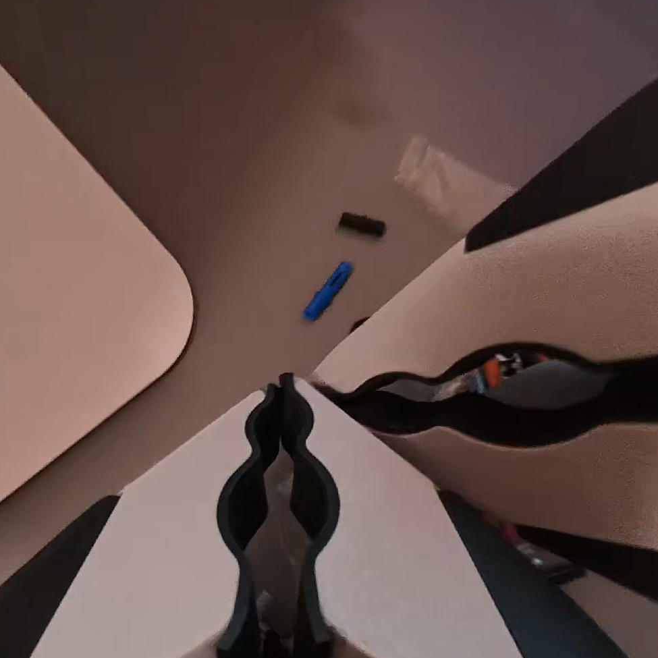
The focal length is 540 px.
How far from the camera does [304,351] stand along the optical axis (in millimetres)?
193

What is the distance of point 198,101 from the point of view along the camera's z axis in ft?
0.733

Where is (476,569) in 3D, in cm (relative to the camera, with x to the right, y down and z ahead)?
(2.1, 3.6, 7.6)

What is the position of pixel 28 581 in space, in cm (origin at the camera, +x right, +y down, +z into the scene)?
(-4.3, 3.6, 6.8)

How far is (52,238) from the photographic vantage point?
18.8 centimetres

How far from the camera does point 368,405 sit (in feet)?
0.442

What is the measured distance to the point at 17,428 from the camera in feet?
0.526

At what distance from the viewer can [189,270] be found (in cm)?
19.7

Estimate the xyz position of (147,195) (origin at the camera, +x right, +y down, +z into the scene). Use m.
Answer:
(-0.066, -0.044, 0.205)

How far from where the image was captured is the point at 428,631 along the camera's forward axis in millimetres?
65

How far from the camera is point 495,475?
0.111 metres

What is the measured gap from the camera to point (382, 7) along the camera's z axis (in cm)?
25.7
